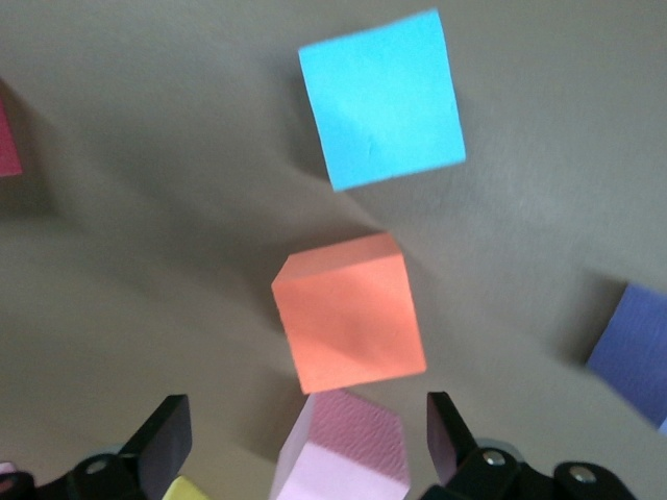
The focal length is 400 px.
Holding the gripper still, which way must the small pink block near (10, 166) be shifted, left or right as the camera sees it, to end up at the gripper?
right
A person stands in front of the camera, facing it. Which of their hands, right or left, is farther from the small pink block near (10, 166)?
left
